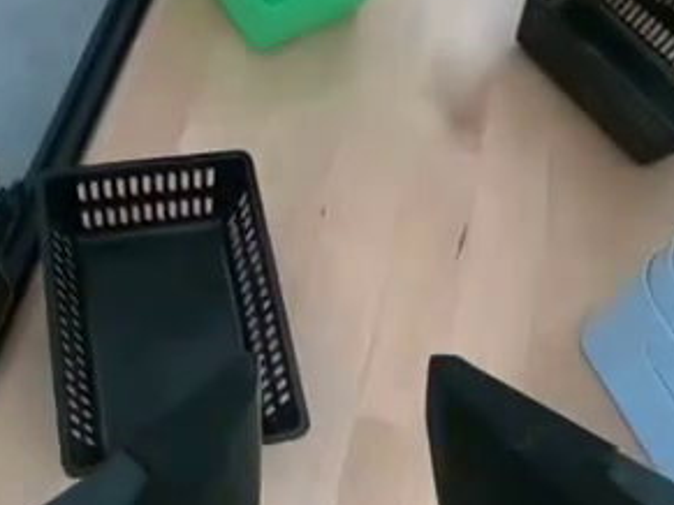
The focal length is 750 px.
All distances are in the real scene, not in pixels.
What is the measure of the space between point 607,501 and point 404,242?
397mm

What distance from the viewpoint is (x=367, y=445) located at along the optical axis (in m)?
0.40

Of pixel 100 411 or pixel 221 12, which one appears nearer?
pixel 100 411

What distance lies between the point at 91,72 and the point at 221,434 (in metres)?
0.43

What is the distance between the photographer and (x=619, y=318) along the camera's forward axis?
41.2 cm

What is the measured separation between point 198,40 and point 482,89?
0.20 meters

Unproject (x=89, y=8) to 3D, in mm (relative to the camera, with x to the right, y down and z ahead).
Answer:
(-485, -477, 1434)

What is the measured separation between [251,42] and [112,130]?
10.9cm

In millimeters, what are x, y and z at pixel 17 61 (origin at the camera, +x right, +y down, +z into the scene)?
(-596, -356, 1356)

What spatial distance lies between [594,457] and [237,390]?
0.04 metres

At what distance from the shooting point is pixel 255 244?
39.2cm

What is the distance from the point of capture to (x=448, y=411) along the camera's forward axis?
0.10 metres

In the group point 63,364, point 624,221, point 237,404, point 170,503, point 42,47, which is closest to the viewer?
point 170,503

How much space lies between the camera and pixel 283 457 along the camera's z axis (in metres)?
0.39

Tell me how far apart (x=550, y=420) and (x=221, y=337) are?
337mm

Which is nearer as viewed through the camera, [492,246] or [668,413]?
[668,413]

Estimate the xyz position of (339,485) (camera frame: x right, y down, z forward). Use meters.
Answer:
(0.001, 0.122, 0.390)

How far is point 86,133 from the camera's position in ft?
1.47

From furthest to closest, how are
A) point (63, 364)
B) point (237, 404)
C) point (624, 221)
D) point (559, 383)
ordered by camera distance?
1. point (624, 221)
2. point (559, 383)
3. point (63, 364)
4. point (237, 404)

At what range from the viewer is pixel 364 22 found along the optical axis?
0.53 m

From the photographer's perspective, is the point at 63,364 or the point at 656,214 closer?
the point at 63,364

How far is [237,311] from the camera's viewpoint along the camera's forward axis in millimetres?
416

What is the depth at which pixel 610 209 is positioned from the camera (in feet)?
1.66
